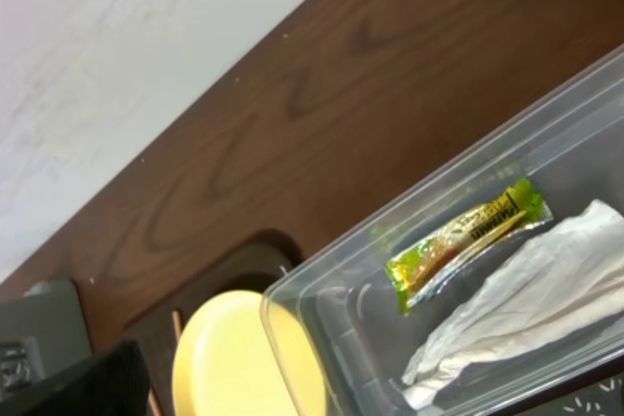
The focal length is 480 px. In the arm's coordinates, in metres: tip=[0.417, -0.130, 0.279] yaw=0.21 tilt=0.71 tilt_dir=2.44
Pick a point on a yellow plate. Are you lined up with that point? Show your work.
Yellow plate: pixel (236, 415)
Going straight down, the gripper lands at: (559, 298)
Offset right in the image ≈ -0.308 m
Offset up in the image ≈ -0.127 m
Image right, in the arm's axes = (cos(yaw), sin(yaw)) = (cos(0.21), sin(0.21)) = (0.978, 0.208)
Image up, in the arm's axes = (-sin(yaw), cos(yaw)) = (-0.208, 0.978)
Move = offset right × image right + offset up × image up = -0.308 × (0.978, 0.208) + (-0.127) × (-0.208, 0.978) = (-0.275, -0.188) m
Goal = tip + move = (0.417, -0.130) + (-0.275, -0.188) = (0.142, -0.318) m
Length of the move = √((-0.275)² + (-0.188)²) = 0.333 m
Lined up (within 0.02 m)? 0.333 ≥ 0.02, so no
